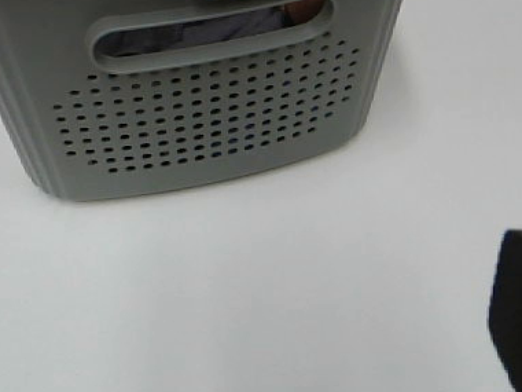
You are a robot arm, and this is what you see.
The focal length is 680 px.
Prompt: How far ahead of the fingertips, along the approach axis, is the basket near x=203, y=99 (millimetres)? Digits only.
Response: 236

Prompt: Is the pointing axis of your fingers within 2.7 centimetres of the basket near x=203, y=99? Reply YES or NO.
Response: NO.

